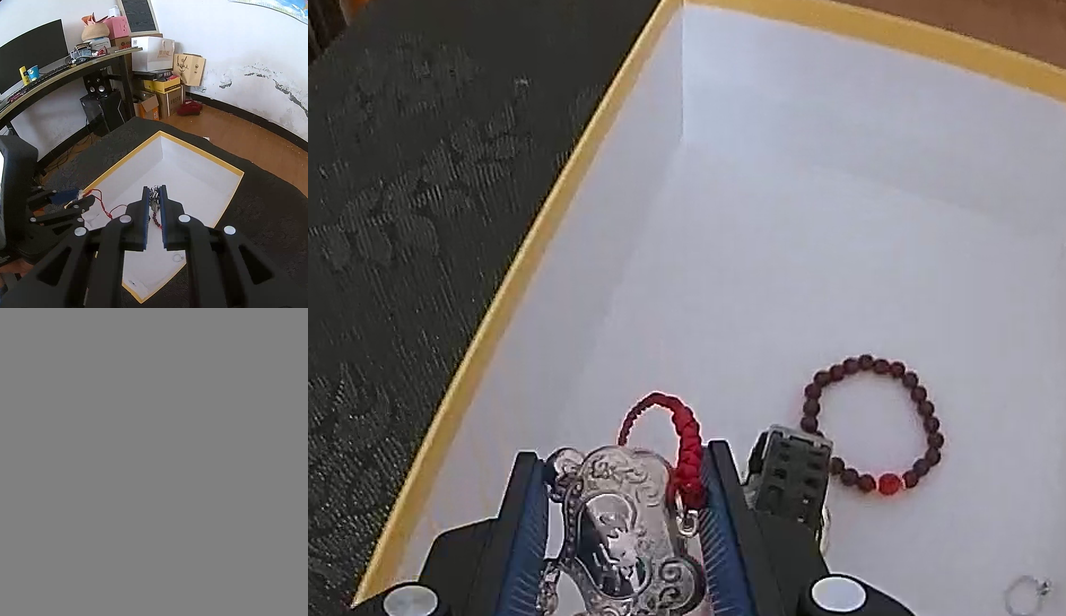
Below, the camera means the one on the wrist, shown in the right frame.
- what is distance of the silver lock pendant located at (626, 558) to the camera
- Close to 4.2 in.
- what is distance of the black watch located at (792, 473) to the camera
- Close to 8.9 in.
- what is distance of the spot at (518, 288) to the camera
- Close to 8.4 in.
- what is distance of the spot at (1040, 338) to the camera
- Close to 12.8 in.
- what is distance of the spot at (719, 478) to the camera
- Close to 4.4 in.
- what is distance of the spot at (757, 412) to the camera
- Close to 11.9 in.
